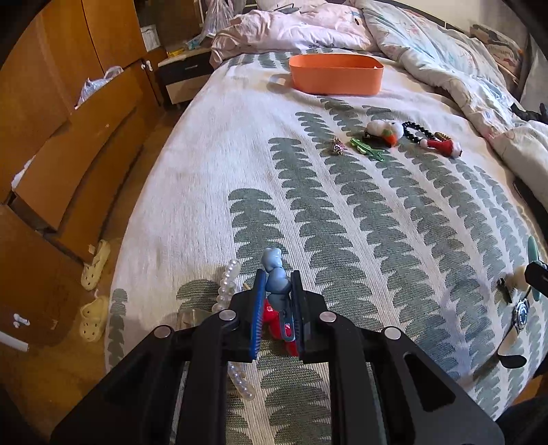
> Find the distance between the pale blue beaded hair clip at (276, 277) and the camera. In mm, please. Use a full sentence.
The pale blue beaded hair clip at (276, 277) lies at roughly 110 mm from the camera.
> For this image, determine the depth of the orange basket at (334, 74). In mm, please. Use a full sentence.
The orange basket at (334, 74) is at a depth of 320 mm.
> Please tell me the depth of the surface at (148, 221) as seen from the camera. In mm, please. Use a full sentence.
Along the camera's viewing axis, the surface at (148, 221) is 230 mm out.
> The surface at (406, 224) is how far from the camera, in mm? Use a full sentence.
The surface at (406, 224) has a depth from the camera of 195 mm.
> Is the surface at (240, 121) nearer to the camera than the surface at (449, 295), or the other way round? Use a full sentence.
Of the surface at (449, 295) and the surface at (240, 121), the camera is closer to the surface at (449, 295).
